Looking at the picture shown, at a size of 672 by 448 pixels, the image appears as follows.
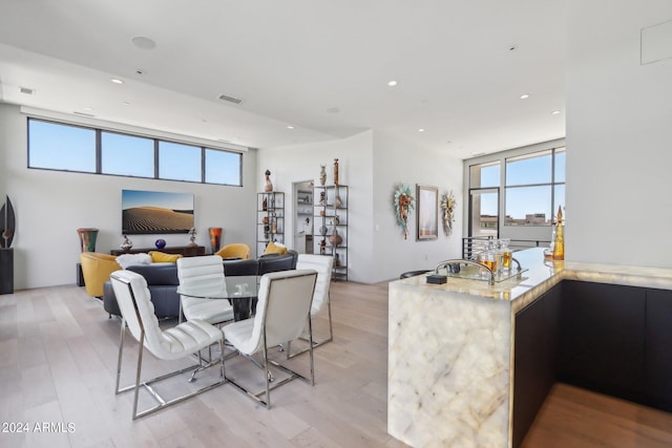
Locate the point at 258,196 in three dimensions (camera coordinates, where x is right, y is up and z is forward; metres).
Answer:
(-2.10, 0.74, 8.61)

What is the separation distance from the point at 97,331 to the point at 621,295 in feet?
16.2

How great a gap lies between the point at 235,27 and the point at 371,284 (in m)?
4.65

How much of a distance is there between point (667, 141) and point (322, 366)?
123 inches

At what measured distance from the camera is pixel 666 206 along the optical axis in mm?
2271

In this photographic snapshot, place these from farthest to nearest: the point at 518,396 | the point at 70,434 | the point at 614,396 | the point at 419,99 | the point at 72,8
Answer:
the point at 419,99, the point at 72,8, the point at 614,396, the point at 70,434, the point at 518,396

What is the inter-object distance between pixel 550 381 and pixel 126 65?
5106mm

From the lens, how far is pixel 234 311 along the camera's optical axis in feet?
9.41

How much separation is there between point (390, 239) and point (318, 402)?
4.62 metres

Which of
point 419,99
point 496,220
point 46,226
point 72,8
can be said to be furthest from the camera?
point 496,220

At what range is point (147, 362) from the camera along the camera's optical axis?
2.82m

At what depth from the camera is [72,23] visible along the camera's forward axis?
2.87 m

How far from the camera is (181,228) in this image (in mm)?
7199

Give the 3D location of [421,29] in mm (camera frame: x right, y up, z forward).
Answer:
(797, 1810, 2943)

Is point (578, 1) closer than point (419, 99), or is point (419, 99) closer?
point (578, 1)

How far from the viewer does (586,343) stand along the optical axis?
229 centimetres

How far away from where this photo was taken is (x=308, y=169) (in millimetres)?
7395

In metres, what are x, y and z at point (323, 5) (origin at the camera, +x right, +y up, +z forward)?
(-0.10, 1.81, 2.62)

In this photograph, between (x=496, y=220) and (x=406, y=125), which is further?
(x=496, y=220)

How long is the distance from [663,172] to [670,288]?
0.88 meters

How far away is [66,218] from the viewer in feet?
19.2

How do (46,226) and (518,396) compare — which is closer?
(518,396)

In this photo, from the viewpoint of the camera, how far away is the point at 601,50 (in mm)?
2496
